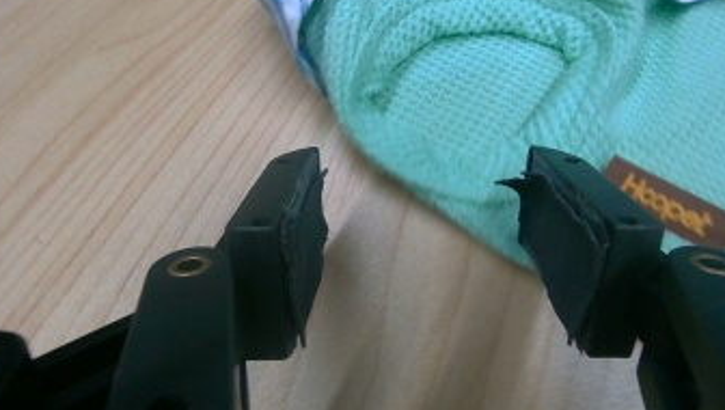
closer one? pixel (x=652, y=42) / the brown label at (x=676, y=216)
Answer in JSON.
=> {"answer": "brown label at (x=676, y=216)"}
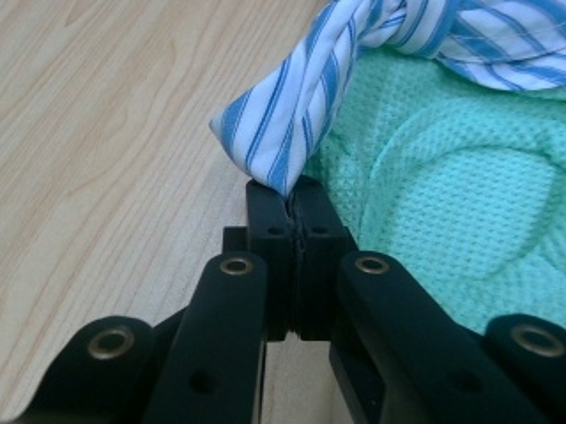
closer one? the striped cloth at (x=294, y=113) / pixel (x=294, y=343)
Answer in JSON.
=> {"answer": "striped cloth at (x=294, y=113)"}
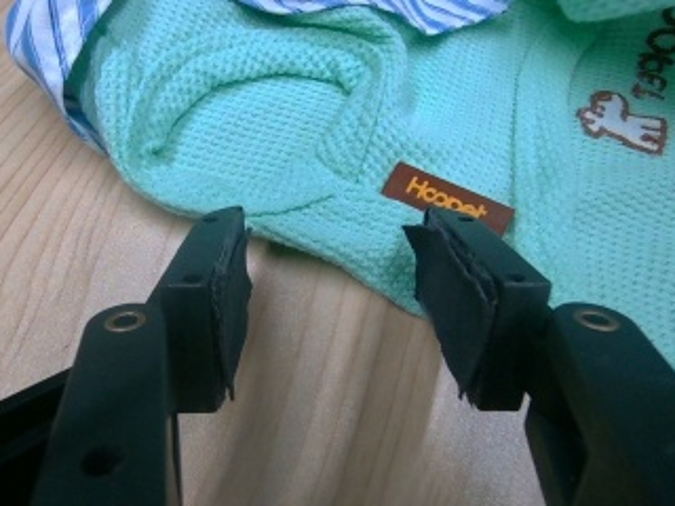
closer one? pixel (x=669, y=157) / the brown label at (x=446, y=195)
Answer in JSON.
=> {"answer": "brown label at (x=446, y=195)"}
